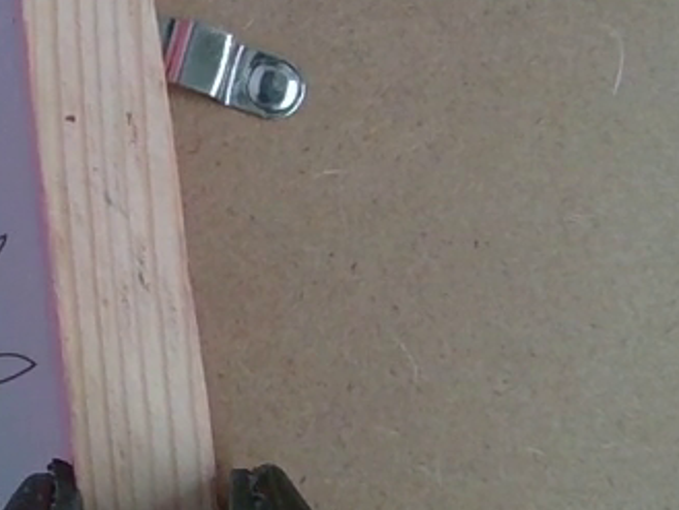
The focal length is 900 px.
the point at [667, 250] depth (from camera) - 13 centimetres
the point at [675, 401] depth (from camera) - 13 centimetres
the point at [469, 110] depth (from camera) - 12 centimetres
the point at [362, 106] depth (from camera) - 12 centimetres
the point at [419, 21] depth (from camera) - 12 centimetres
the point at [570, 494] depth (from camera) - 12 centimetres
